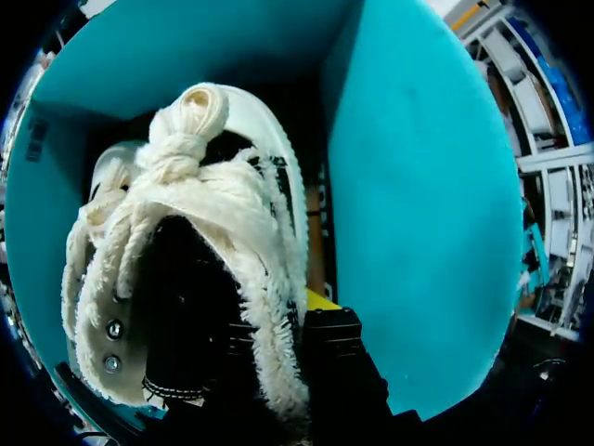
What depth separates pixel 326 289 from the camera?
0.540ft

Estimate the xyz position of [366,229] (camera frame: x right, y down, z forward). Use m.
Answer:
(0.039, 0.005, 0.108)

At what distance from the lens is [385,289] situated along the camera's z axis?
0.297 ft

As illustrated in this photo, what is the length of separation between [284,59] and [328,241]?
0.537 feet

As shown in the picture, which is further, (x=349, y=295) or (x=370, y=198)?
(x=349, y=295)

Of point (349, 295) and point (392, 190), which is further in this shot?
point (349, 295)

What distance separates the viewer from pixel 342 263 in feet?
0.450

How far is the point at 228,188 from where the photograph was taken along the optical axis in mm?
63

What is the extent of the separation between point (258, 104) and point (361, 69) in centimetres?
6.4

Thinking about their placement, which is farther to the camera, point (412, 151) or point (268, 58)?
point (268, 58)

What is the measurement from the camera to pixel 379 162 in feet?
0.295

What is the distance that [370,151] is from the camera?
0.096 m

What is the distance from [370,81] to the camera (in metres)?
0.080

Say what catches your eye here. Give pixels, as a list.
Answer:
- cream canvas shoe (251, 224)

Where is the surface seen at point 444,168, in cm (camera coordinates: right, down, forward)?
(5.1, -1.8, 5.2)

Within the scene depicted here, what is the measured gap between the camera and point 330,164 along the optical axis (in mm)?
143

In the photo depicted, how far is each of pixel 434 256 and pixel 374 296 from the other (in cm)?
5.1
